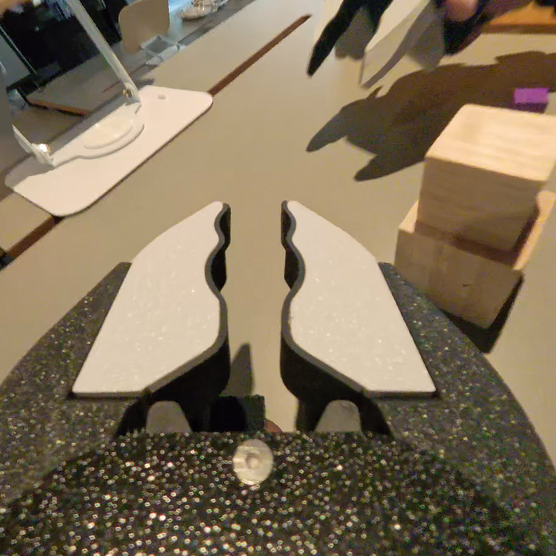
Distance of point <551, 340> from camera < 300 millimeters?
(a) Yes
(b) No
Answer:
a
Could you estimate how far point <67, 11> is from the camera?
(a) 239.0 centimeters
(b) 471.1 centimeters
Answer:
a
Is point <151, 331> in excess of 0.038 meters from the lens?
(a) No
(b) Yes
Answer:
b
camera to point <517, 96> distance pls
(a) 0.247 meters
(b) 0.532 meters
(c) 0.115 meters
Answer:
a
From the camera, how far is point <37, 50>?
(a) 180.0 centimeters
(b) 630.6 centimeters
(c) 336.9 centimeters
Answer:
a
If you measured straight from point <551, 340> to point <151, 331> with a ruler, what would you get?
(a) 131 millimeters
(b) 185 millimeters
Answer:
b
